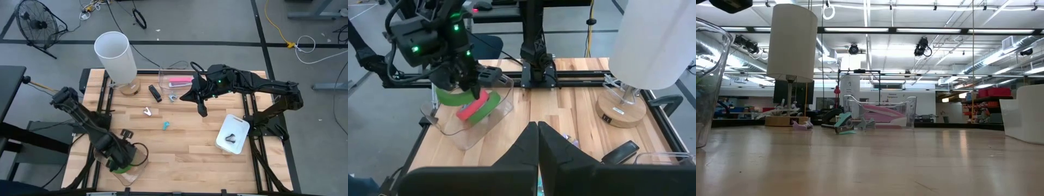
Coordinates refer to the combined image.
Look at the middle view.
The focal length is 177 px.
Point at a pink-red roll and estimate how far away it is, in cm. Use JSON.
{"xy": [470, 110], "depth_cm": 50.5}
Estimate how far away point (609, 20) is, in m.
2.835
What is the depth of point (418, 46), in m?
0.305
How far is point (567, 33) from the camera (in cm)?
265.3
